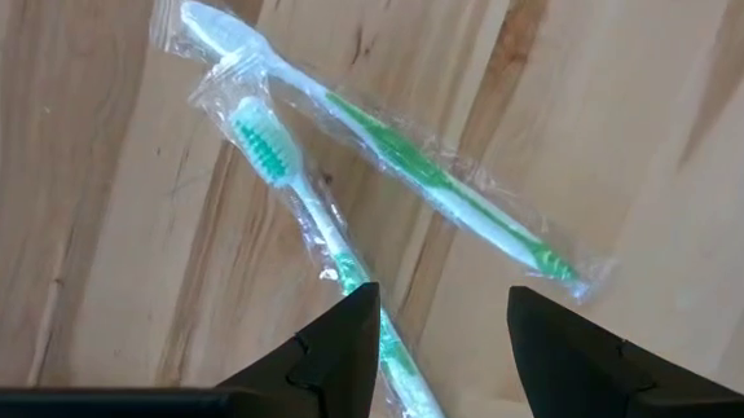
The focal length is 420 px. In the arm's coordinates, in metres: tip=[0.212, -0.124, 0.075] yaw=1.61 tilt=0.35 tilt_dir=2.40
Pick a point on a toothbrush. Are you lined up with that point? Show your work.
Toothbrush: at (269, 148)
Spot straight below the gripper: (386, 262)
Offset right in the picture ≈ -0.045 m
Offset up in the picture ≈ 0.047 m
Picture right, in the arm's axes = (cos(yaw), sin(yaw)) = (cos(1.61), sin(1.61)) = (-0.039, 0.999)
Picture up, in the arm's axes = (-sin(yaw), cos(yaw)) = (-0.999, -0.039)
Move = offset right · picture right + offset up · picture up = -0.045 · (-0.039, 0.999) + 0.047 · (-0.999, -0.039) = (-0.045, -0.047) m
Target = tip + move = (0.212, -0.124) + (-0.045, -0.047) = (0.167, -0.171) m
Length of the move = √((-0.045)² + (-0.047)²) = 0.065 m
Lined up (within 0.02 m)? 0.065 ≥ 0.02, so no
